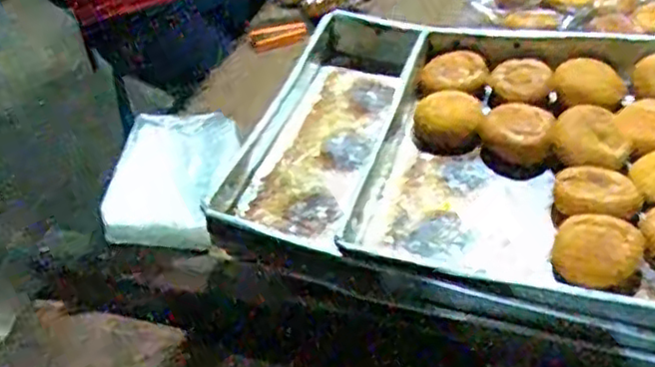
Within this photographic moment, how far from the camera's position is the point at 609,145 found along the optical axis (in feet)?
2.529

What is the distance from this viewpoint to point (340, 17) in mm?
957

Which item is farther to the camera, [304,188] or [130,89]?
[130,89]

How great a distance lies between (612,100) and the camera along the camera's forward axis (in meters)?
0.868

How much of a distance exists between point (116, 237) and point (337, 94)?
1.100 ft

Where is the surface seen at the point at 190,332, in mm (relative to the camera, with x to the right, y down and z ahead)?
(-150, 164, 761)

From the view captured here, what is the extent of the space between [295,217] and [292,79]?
19.6cm

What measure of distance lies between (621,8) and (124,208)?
90.1 cm

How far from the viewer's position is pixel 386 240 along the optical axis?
70.8 cm

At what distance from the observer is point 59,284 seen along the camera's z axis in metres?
0.835

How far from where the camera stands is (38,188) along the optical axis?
0.745 meters

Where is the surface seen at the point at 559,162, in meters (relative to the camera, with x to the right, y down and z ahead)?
(0.263, -0.024, 0.788)

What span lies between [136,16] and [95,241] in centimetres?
87.6

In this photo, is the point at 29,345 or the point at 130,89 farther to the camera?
the point at 130,89

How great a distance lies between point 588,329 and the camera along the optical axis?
606 mm

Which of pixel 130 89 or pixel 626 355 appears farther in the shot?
pixel 130 89

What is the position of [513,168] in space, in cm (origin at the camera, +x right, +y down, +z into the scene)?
(21.3, -1.8, 79.3)

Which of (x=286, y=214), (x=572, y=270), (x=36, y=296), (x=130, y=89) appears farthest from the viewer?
(x=130, y=89)

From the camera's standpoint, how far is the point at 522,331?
0.623 meters

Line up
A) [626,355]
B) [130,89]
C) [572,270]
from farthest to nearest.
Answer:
[130,89] → [572,270] → [626,355]

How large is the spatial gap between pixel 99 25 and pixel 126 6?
94 mm

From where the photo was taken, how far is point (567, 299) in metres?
0.604

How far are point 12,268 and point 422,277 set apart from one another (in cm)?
49.3
